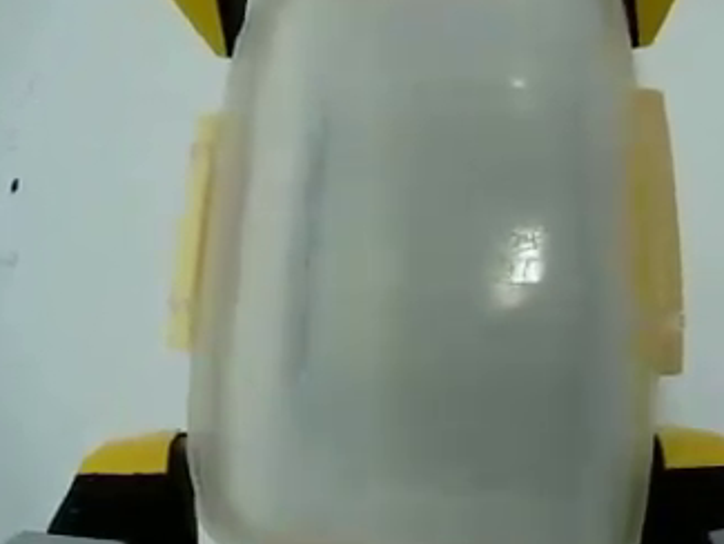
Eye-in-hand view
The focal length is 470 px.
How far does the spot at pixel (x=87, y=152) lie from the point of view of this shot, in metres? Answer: 0.24 m
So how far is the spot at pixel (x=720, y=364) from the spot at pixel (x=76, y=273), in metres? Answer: 0.30 m
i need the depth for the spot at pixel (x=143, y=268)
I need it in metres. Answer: 0.21 m
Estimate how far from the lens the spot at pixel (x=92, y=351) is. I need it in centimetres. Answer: 22 cm
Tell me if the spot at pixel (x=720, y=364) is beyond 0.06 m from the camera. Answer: yes
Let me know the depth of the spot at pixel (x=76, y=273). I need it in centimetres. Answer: 23 cm
